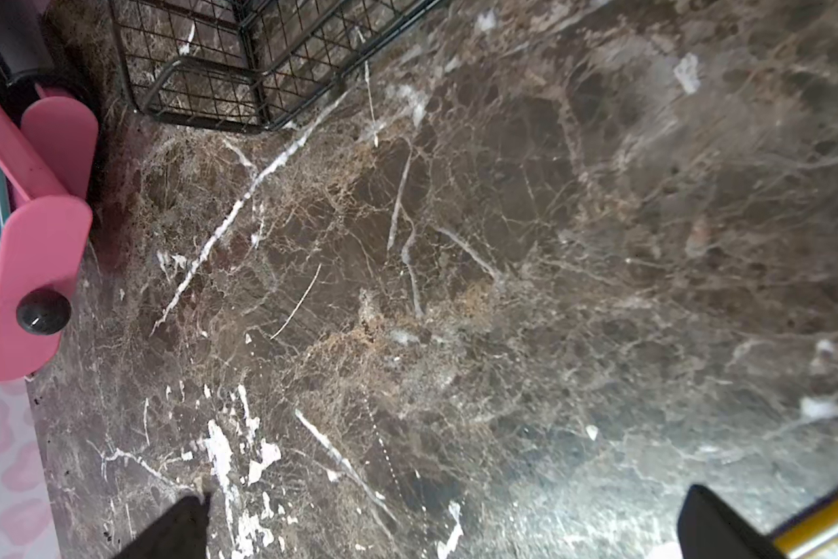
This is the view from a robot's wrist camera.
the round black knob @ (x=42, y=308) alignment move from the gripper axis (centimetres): left 27 and down 7
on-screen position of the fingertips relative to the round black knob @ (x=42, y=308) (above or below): below
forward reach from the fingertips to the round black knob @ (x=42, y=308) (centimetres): 20
